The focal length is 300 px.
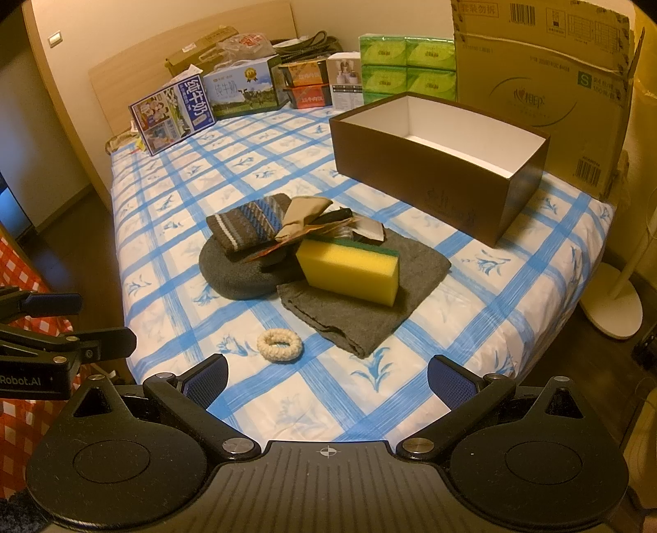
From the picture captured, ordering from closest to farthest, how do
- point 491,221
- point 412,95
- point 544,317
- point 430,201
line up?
point 544,317, point 491,221, point 430,201, point 412,95

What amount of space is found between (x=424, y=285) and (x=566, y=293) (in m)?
0.235

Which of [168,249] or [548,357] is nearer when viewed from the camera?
[168,249]

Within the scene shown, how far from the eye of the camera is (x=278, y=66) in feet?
2.786

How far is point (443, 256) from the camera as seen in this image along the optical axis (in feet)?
1.242

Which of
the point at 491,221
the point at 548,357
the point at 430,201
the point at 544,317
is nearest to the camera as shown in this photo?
the point at 544,317

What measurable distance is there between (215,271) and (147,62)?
1.683 meters

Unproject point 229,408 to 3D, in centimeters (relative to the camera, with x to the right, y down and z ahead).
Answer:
(-10.8, 13.9, 30.9)

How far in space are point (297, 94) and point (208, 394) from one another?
1.053m

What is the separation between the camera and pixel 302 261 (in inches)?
13.88

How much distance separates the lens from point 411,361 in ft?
1.042

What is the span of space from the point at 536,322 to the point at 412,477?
370 mm

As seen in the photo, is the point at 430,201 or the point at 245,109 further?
the point at 245,109

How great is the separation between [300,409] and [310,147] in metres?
0.609

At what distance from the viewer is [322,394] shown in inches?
12.12

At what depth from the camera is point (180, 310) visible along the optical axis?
1.360ft

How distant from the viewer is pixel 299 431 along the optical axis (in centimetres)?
28.4

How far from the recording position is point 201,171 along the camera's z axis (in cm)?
72.3

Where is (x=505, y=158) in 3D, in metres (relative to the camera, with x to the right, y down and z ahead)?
(0.362, -0.255, 0.512)

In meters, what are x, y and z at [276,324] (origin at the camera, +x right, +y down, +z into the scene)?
(-0.063, 0.051, 0.376)

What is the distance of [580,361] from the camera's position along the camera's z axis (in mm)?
760

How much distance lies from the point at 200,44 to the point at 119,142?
2.260 feet

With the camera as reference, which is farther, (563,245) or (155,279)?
(155,279)
